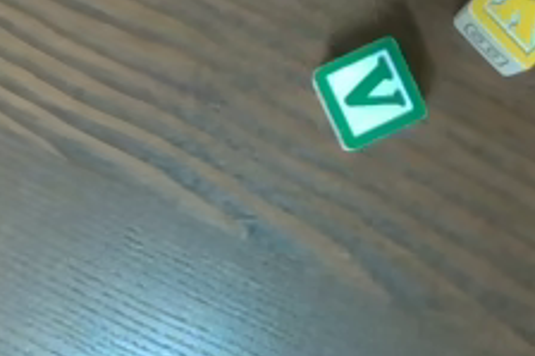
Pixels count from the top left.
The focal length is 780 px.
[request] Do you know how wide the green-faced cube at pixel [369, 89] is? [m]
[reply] My estimate is 0.032 metres.
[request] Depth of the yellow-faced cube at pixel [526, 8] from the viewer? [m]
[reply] 0.261 metres.
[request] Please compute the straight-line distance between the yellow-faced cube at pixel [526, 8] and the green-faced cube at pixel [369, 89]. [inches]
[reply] Close to 2.4 inches.
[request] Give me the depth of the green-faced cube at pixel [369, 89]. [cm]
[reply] Looks like 26.2 centimetres.
